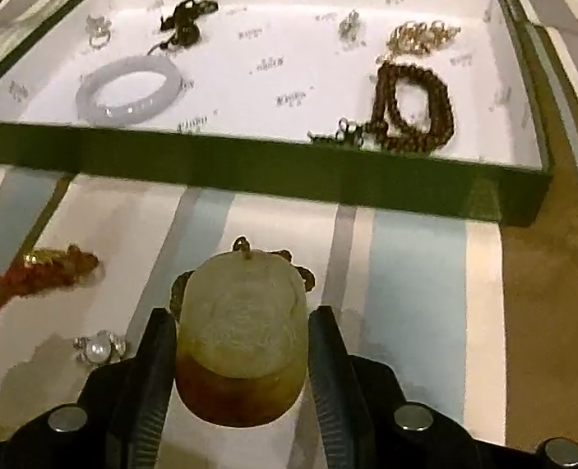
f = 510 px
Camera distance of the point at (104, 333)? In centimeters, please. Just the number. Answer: 19.4
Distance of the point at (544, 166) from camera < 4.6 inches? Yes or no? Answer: No
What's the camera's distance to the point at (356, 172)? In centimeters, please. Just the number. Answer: 21.3
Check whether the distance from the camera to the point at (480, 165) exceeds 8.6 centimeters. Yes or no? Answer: Yes
